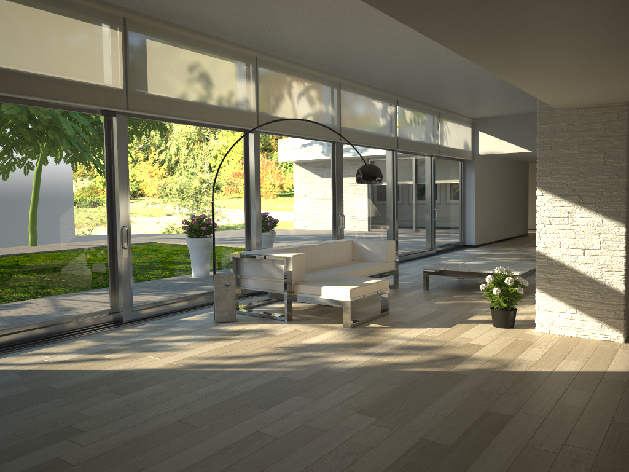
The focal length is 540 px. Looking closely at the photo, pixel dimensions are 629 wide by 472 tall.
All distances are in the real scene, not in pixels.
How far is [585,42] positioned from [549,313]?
281 cm

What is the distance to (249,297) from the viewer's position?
679 cm

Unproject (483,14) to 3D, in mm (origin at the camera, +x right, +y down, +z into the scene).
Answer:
(686, -872, 2215)

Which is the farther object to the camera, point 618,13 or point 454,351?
point 454,351

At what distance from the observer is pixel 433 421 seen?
116 inches

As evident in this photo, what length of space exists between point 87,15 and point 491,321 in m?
4.72

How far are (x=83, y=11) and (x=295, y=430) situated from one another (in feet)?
13.4

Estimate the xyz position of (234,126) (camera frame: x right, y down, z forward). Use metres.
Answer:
(-0.94, -1.21, 6.41)

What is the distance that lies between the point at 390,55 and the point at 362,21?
145 centimetres

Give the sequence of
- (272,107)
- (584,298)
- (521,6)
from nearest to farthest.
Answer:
(521,6), (584,298), (272,107)

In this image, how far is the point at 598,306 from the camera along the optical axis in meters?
4.55

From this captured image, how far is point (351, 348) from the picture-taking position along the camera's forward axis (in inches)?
174

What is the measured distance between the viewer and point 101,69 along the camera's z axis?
5.02 m

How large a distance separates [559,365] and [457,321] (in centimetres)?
149

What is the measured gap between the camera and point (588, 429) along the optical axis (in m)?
2.82

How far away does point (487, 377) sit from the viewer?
12.0 feet

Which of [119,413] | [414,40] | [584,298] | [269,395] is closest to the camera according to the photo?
[119,413]

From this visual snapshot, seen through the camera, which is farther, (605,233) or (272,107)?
(272,107)

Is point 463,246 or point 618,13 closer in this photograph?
point 618,13

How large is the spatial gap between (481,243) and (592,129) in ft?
29.9

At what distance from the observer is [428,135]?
10867 mm

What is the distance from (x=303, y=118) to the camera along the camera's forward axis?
7.51 meters

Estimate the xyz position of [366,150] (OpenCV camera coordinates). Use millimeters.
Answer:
(862, -1307, 9046)
